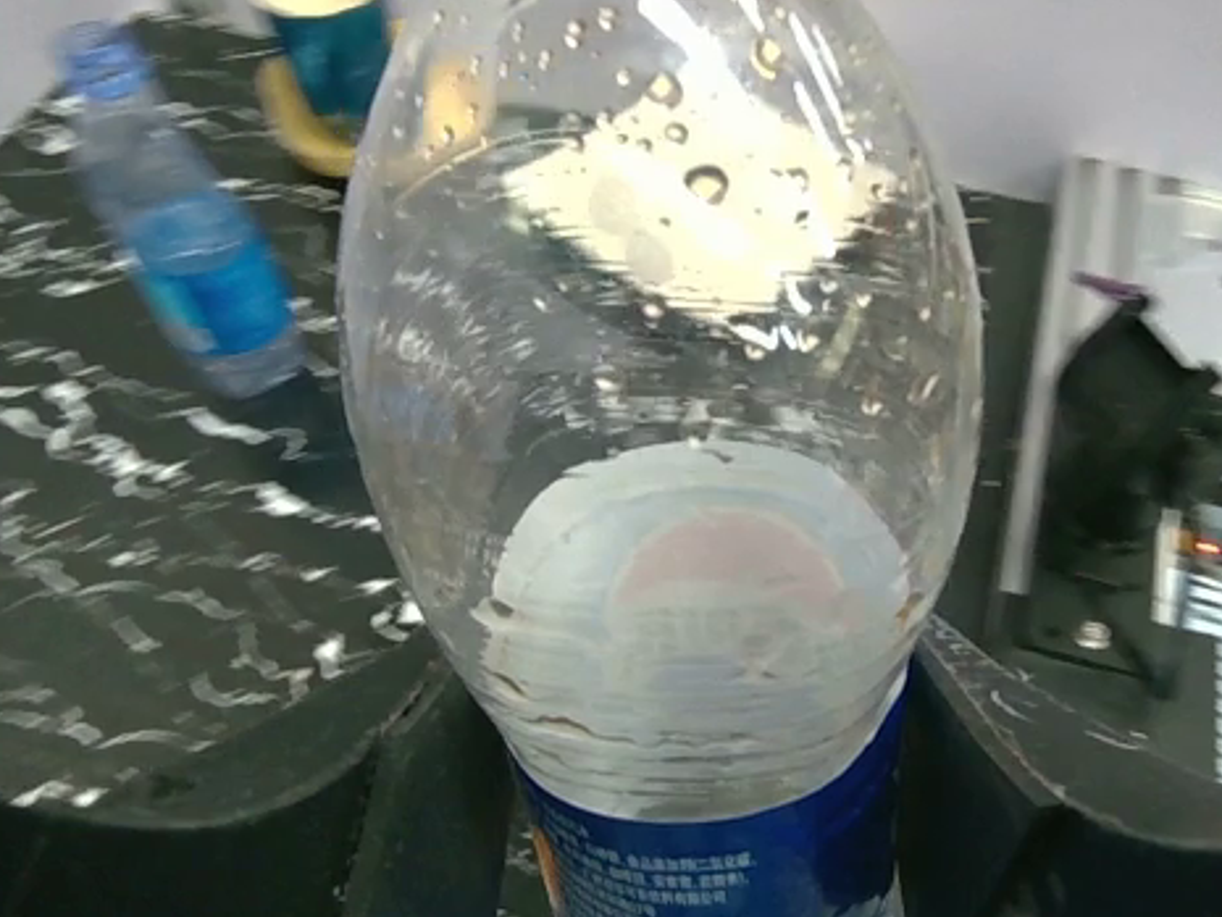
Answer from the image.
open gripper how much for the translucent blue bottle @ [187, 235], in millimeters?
57 mm.
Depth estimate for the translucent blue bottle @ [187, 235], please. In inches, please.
19.8 in.
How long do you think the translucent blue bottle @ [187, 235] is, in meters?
0.213 m.
